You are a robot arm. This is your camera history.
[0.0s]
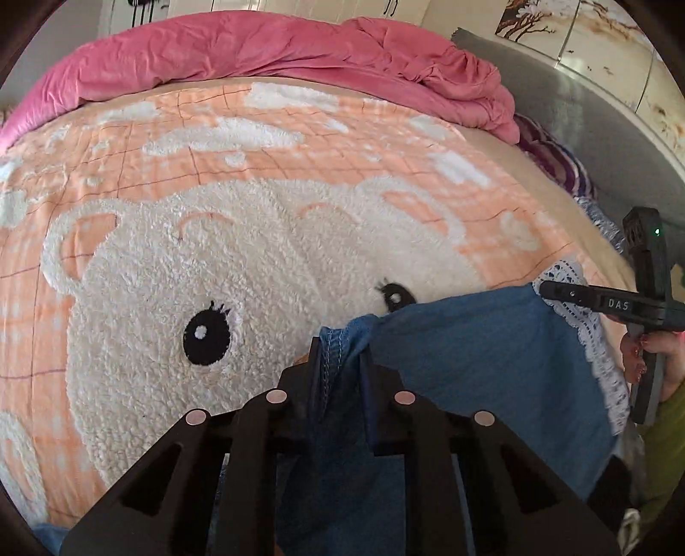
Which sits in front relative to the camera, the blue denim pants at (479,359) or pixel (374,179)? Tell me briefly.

It's the blue denim pants at (479,359).

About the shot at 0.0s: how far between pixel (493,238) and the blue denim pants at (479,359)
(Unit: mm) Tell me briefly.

Estimated: 165 millimeters.

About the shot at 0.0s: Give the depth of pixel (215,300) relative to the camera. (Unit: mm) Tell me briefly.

It's about 133 millimeters away.

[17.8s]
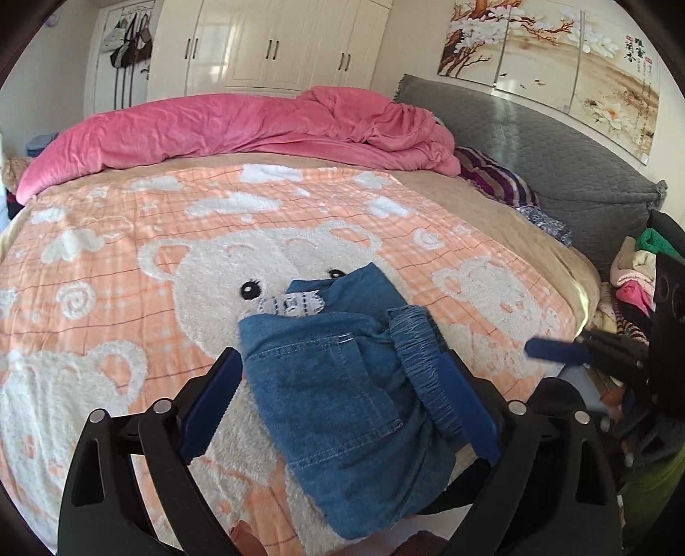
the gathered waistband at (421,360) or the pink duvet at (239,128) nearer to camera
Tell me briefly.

It looks like the gathered waistband is nearer.

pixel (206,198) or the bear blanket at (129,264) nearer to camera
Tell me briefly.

The bear blanket at (129,264) is in front.

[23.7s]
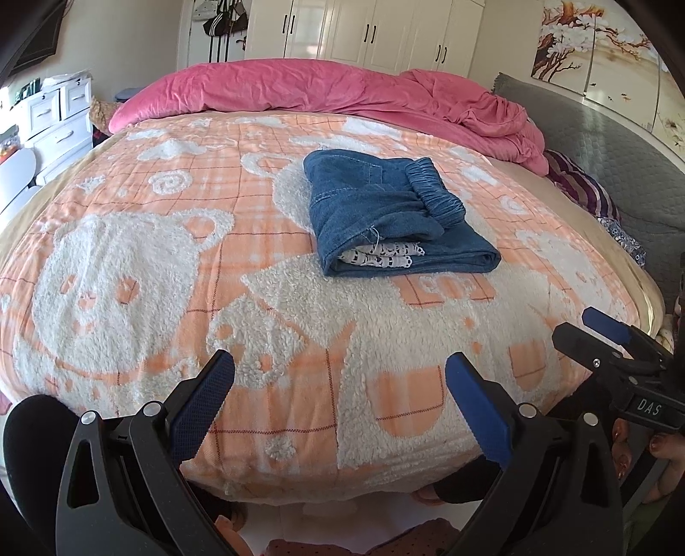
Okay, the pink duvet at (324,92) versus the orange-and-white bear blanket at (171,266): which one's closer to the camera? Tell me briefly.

The nearer one is the orange-and-white bear blanket.

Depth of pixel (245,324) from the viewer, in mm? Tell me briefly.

About 164 millimeters.

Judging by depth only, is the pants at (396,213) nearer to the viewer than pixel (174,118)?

yes

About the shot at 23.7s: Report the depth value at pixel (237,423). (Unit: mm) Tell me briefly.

It's about 131 millimeters away.

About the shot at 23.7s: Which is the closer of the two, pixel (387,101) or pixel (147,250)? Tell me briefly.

Closer: pixel (147,250)

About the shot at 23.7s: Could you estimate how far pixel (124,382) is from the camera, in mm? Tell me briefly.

Close to 118 millimeters.

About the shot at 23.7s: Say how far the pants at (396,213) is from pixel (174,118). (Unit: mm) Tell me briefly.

I'd say 816 millimeters.

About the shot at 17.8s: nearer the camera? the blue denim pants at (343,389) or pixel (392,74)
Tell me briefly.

The blue denim pants at (343,389) is closer to the camera.

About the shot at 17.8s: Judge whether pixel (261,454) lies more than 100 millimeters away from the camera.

yes

